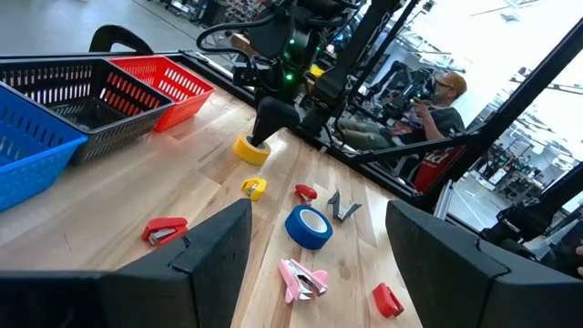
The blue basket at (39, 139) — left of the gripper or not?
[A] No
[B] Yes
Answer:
[B] Yes
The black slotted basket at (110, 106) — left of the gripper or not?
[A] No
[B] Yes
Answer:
[B] Yes
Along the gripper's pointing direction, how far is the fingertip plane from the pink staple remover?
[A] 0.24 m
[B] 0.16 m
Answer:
[B] 0.16 m
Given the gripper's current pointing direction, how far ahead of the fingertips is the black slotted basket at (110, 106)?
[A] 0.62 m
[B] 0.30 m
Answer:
[B] 0.30 m
